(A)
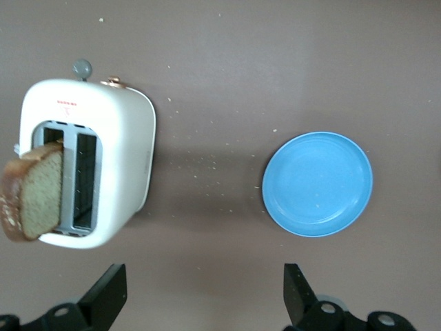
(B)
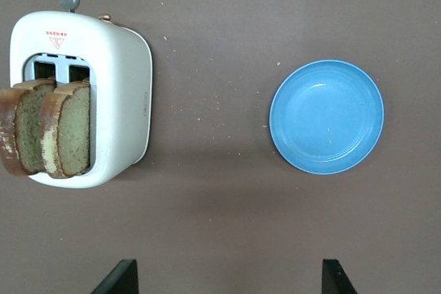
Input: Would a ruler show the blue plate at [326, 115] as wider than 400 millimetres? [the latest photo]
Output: No.
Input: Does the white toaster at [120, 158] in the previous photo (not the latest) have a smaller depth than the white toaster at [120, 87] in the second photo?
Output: Yes.
